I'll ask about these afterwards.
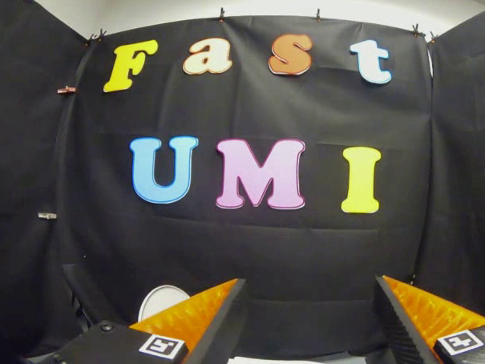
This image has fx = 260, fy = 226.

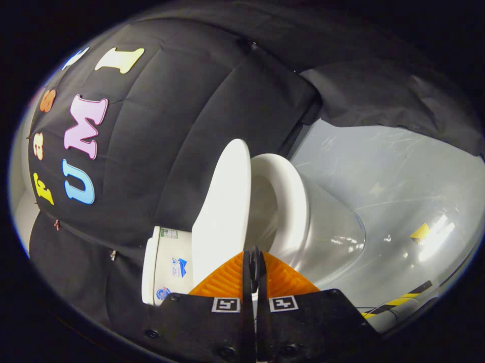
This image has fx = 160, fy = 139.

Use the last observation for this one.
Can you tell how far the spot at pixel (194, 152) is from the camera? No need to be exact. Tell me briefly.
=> 82 cm, roughly.
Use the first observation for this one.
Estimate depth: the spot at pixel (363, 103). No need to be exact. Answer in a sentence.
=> The spot at pixel (363, 103) sits about 98 cm away.
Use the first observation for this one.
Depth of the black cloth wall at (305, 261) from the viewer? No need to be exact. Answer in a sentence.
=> It's 103 cm away.
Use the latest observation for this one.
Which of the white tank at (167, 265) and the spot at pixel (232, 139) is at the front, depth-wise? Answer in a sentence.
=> The white tank at (167, 265) sits closer.
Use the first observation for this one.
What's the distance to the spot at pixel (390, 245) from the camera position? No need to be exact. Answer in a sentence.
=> It's 97 cm away.
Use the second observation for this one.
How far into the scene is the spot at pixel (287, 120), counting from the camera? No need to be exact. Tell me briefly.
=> 87 cm.
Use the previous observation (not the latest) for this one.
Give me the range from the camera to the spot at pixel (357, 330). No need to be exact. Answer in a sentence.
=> It's 101 cm away.
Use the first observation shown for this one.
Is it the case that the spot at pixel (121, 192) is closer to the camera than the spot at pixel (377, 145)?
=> No
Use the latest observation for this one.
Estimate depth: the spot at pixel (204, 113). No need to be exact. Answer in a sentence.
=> The depth is 72 cm.
